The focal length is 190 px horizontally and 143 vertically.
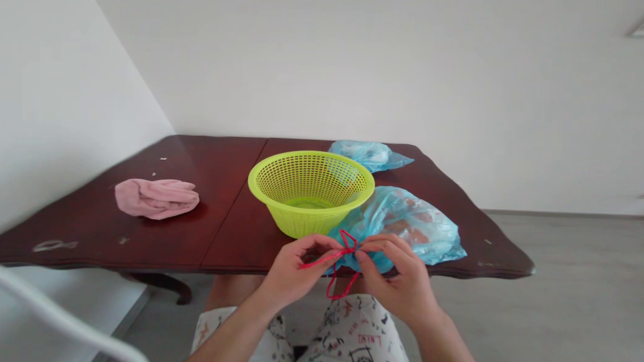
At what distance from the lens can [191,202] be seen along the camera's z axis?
1.729ft

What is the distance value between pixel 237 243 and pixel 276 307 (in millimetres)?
266

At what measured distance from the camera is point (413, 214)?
417 millimetres

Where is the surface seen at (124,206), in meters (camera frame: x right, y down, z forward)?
(-0.515, 0.090, 0.474)

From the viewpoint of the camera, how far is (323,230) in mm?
408

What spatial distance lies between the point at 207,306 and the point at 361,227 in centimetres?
55.4

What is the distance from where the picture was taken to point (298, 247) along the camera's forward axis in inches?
11.54

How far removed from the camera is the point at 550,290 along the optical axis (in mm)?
1188

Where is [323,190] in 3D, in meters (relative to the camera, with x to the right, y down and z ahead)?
(0.003, 0.025, 0.391)

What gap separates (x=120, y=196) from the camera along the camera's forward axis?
0.478 m

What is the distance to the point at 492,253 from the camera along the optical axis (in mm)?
525

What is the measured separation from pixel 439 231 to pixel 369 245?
0.190m

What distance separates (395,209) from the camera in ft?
1.381

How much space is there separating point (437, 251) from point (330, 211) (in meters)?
0.252

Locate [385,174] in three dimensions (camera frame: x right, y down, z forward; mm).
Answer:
(285, -36, 870)

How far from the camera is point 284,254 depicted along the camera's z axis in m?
0.290

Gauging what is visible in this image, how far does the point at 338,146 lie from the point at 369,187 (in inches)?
14.63

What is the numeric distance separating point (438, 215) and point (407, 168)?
19.93 inches
